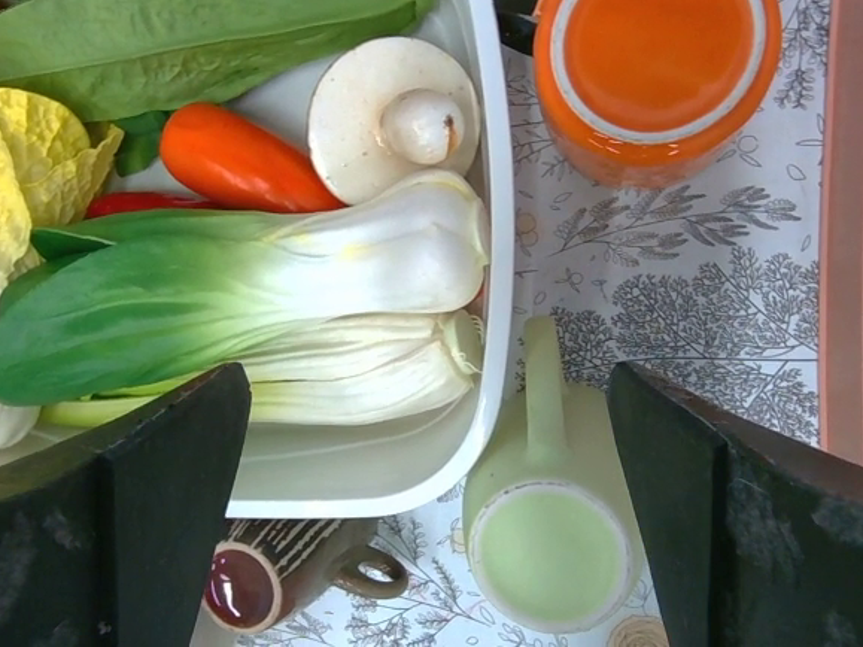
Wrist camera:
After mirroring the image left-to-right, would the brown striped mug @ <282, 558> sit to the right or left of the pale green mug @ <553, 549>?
Right.
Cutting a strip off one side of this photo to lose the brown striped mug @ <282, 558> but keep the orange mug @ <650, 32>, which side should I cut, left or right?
Left.
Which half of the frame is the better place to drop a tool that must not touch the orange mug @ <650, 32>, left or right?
Left.
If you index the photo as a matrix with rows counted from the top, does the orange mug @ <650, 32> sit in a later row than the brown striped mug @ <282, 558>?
No.
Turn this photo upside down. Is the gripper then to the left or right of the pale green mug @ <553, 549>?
Right.
